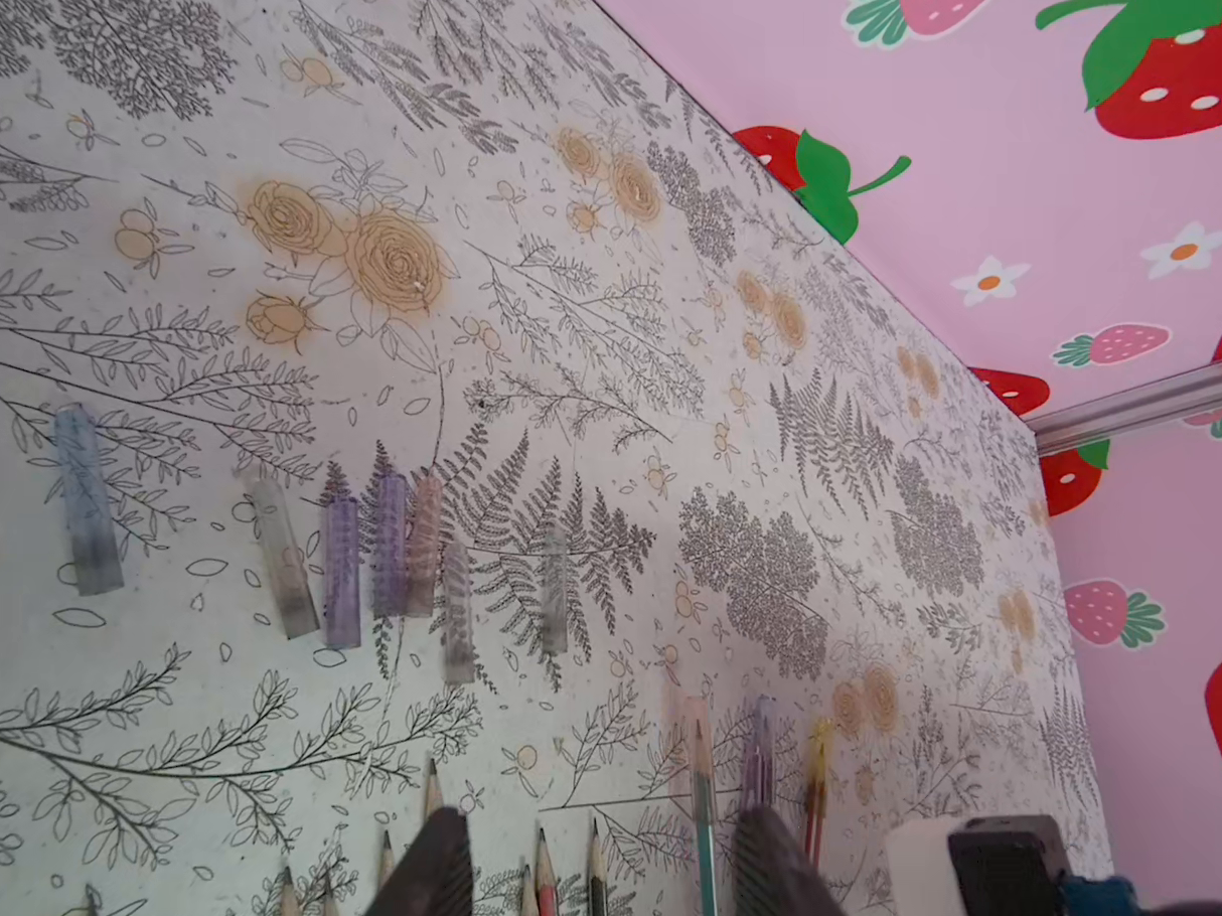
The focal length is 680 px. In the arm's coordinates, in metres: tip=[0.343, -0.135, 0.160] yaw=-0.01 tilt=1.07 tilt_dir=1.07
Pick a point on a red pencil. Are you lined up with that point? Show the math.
Red pencil: at (545, 867)
Going straight down, the gripper lands at: (285, 800)
Offset right in the picture ≈ 0.092 m
Offset up in the picture ≈ -0.022 m
Picture right, in the arm's axes = (cos(yaw), sin(yaw)) = (cos(-0.01), sin(-0.01)) = (1.000, -0.010)
Picture up, in the arm's axes = (-sin(yaw), cos(yaw)) = (0.010, 1.000)
Move = offset right × picture right + offset up × picture up = 0.092 × (1.000, -0.010) + (-0.022) × (0.010, 1.000) = (0.092, -0.023) m
New position = tip + move = (0.343, -0.135) + (0.092, -0.023) = (0.435, -0.158) m
Distance to move = √(0.092² + (-0.023)²) = 0.095 m
Lined up (within 0.02 m)? 0.095 ≥ 0.02, so no
